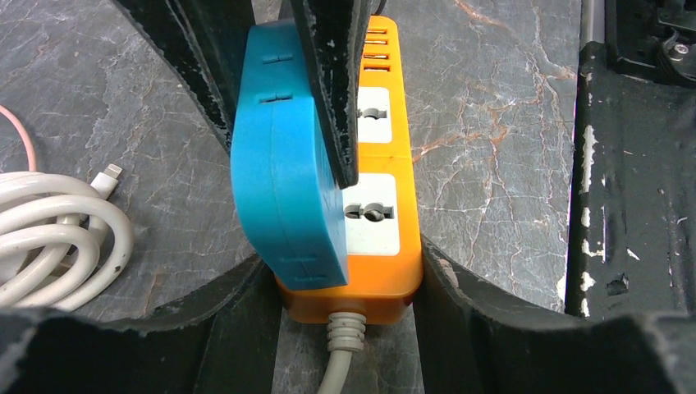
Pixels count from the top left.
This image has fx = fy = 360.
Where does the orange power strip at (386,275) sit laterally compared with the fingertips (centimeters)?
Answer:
Best guess: 1.2 centimeters right.
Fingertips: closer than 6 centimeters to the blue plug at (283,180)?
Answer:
No
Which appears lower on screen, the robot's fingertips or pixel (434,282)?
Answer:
In the picture, pixel (434,282) appears lower than the robot's fingertips.
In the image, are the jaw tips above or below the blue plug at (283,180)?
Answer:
The jaw tips appear below the blue plug at (283,180) in the image.
